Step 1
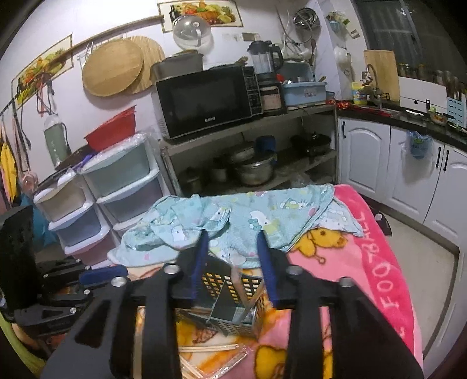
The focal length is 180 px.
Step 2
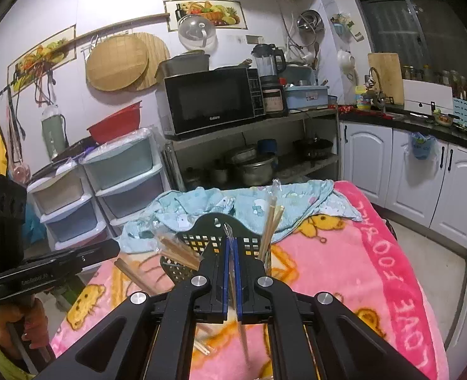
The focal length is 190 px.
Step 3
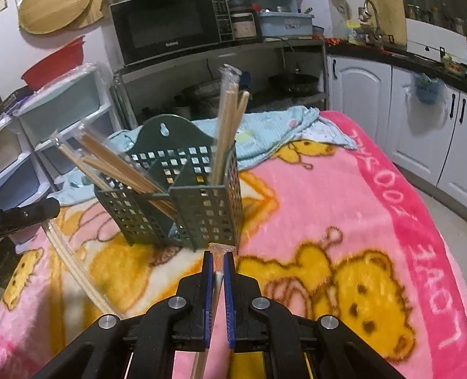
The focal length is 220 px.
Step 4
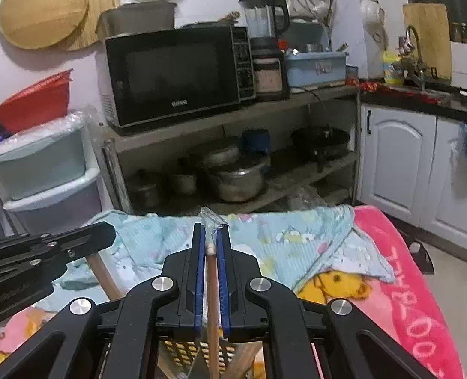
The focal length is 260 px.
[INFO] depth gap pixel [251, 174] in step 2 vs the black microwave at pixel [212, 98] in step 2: 9.4 inches
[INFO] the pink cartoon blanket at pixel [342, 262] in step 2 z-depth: 13.2 inches
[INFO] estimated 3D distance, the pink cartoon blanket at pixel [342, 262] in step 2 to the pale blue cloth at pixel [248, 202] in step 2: 12.5 inches
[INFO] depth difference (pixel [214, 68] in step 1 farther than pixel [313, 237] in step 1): 8.7 inches
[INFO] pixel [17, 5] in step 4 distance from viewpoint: 21.0 inches
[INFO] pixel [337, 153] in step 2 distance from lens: 51.8 inches
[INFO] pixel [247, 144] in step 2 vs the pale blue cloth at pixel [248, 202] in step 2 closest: the pale blue cloth at pixel [248, 202] in step 2
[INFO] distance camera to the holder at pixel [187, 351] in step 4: 10.2 inches
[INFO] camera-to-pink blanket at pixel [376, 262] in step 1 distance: 10.8 inches
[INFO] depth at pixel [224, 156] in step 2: 44.9 inches
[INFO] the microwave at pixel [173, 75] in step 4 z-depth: 26.8 inches
